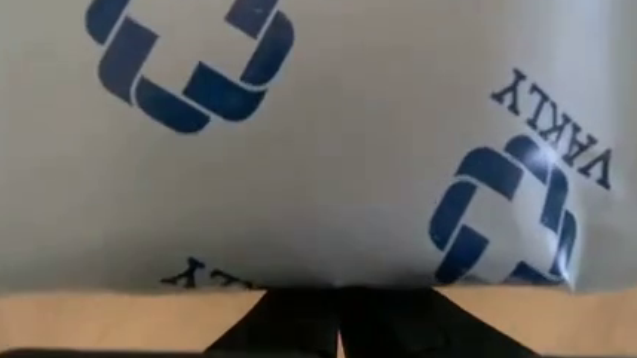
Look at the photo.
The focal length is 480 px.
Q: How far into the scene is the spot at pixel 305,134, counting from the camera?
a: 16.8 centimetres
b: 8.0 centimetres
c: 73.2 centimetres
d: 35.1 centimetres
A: b
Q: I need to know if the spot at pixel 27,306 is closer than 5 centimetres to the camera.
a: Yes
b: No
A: b
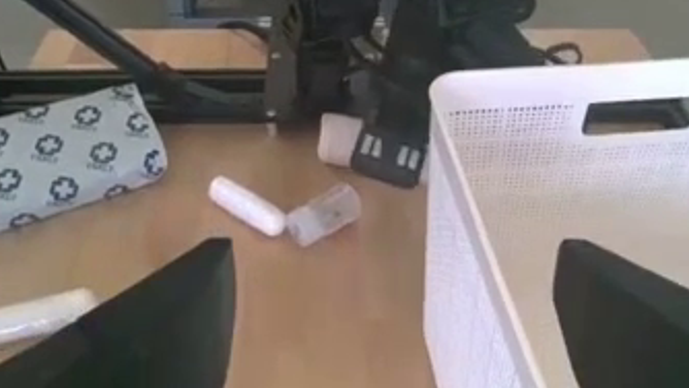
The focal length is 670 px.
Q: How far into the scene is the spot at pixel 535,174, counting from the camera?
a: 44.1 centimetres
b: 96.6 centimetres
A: a
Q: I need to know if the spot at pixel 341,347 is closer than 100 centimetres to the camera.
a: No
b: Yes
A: b
